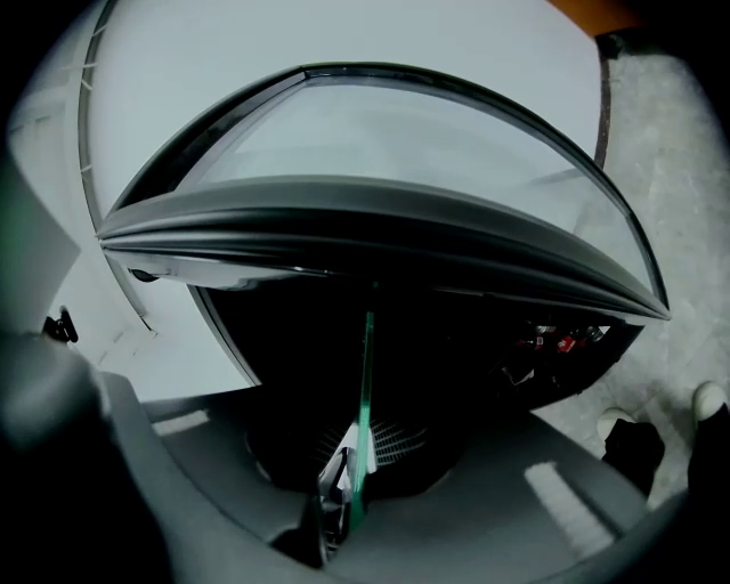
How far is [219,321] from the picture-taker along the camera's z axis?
14.4 centimetres

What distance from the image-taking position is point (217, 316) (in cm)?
14.0

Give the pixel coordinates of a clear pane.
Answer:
(378, 148)
